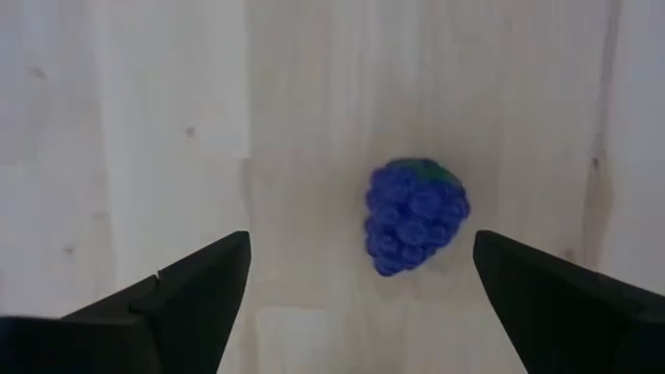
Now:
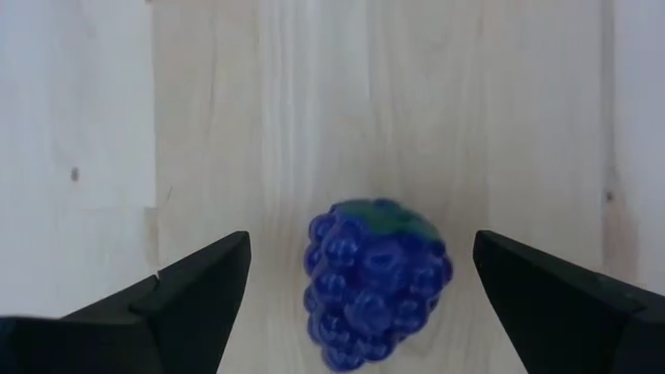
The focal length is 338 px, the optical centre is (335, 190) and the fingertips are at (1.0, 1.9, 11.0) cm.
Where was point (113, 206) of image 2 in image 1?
[218, 157]
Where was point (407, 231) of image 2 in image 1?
[440, 180]
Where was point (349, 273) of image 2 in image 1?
[400, 208]
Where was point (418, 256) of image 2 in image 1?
[446, 197]
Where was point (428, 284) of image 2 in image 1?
[453, 216]
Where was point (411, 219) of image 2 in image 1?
[443, 172]
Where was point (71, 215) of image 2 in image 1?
[186, 162]
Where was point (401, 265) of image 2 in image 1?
[435, 204]
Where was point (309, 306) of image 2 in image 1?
[368, 230]
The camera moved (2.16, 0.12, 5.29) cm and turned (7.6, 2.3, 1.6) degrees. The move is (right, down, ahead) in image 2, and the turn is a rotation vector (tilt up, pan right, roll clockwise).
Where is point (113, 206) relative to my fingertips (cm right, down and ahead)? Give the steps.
Match in image 1: (218, 157)
Lens distortion: small
With the camera's turn undone = (218, 157) rotated by (-7.6, -2.3, -1.6) degrees = (203, 205)
Parallax in x = 203 − 113 = 90 px
Pixels from centre = 203 − 335 = -132 px
Depth = (focal length × move right − pixels from centre × move ahead) / parallax = (338 × 2.16 − (-132) × 5.29) / 90 = (730.08 − (-698.28)) / 90 = 1428.36 / 90 = 15.9 cm
Right of the camera ≈ -10.6 cm
Down from the camera ≈ 0.7 cm
Offset = (right, down, depth) − fingertips = (-10.6, 0.7, 15.9) − (1.0, 1.9, 11.0) = (-11.6, -1.2, 4.9) cm
If I closed now, would that point be between the fingertips? no
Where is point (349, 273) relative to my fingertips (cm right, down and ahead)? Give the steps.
Match in image 1: (400, 208)
Lens distortion: small
With the camera's turn undone = (400, 208) rotated by (-7.6, -2.3, -1.6) degrees = (388, 252)
Parallax in x = 388 − 349 = 39 px
Pixels from centre = 388 − 335 = 53 px
Depth = (focal length × move right − pixels from centre × move ahead) / parallax = (338 × 2.16 − 53 × 5.29) / 39 = (730.08 − 280.37) / 39 = 449.71 / 39 = 11.5 cm
Right of the camera = (x − centre x) × depth / focal length = (349 − 335) × 11.5 / 338 = 0.5 cm
Down from the camera = (y − centre y) × depth / focal length = (273 − 190) × 11.5 / 338 = 2.8 cm
Offset = (right, down, depth) − fingertips = (0.5, 2.8, 11.5) − (1.0, 1.9, 11.0) = (-0.5, 0.9, 0.5) cm
If I closed now, would that point be between the fingertips? maybe
